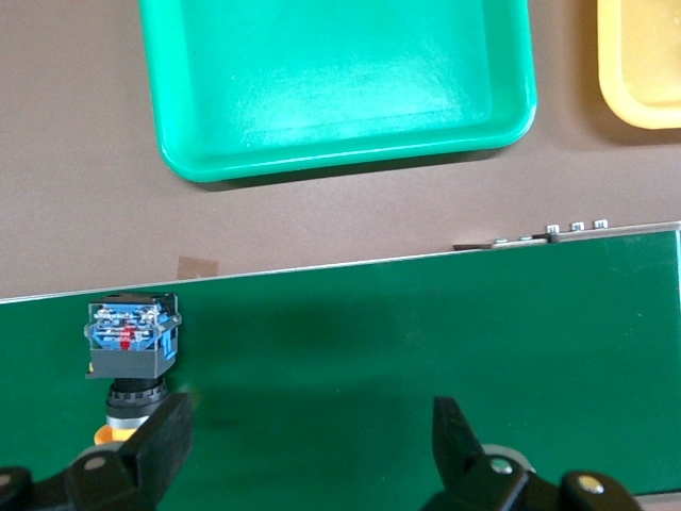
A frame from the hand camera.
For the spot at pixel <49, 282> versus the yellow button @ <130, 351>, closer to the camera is the yellow button @ <130, 351>.
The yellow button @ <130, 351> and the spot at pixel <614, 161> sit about 33.7 cm from each other.
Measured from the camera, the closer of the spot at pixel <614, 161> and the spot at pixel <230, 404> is the spot at pixel <230, 404>.
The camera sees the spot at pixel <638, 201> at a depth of 29.8 cm.
